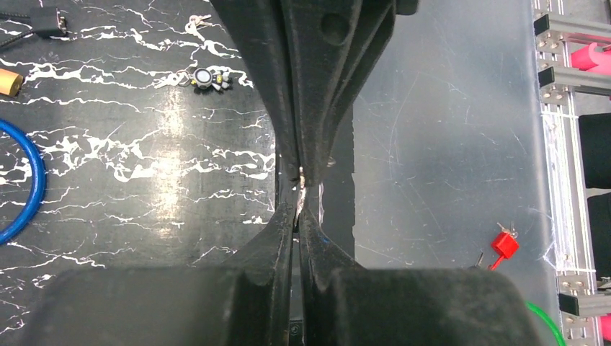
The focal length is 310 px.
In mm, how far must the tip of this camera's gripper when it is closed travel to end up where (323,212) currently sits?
321

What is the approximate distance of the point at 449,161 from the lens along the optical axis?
0.528 meters

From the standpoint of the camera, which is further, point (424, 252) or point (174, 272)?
point (424, 252)

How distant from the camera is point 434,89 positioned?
0.540 metres

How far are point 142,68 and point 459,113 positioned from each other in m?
0.516

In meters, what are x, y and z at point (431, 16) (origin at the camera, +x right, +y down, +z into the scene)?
(0.238, -0.288, 0.559)

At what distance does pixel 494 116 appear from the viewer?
562mm

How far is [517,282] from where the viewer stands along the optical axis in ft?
1.741

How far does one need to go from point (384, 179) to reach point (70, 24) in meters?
0.502

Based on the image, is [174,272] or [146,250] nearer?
[174,272]

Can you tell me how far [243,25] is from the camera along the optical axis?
8.9cm

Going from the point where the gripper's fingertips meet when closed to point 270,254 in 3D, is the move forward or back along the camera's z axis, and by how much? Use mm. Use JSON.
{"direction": "back", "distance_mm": 62}

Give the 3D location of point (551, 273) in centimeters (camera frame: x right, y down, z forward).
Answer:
(44.9, 17.4, 54.9)

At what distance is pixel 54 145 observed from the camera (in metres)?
0.398

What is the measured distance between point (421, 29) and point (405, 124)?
183mm

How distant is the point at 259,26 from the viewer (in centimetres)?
8.8

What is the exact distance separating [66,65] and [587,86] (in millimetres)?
880

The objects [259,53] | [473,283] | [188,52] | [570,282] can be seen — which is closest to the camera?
[473,283]

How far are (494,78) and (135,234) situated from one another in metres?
0.655

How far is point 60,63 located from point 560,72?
32.72 inches

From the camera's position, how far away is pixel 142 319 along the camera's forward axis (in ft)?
0.100

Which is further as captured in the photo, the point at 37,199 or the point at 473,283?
the point at 37,199

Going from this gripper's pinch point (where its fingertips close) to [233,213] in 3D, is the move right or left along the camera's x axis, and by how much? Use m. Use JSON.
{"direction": "left", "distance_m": 0.091}

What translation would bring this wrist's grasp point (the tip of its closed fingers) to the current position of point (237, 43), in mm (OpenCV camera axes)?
(-17, -59, -54)

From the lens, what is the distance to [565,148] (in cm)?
58.8

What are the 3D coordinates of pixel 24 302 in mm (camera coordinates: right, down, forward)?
(-330, 152, 370)

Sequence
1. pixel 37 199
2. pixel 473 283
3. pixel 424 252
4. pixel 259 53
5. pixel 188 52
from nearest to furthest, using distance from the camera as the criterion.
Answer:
pixel 473 283
pixel 259 53
pixel 37 199
pixel 188 52
pixel 424 252
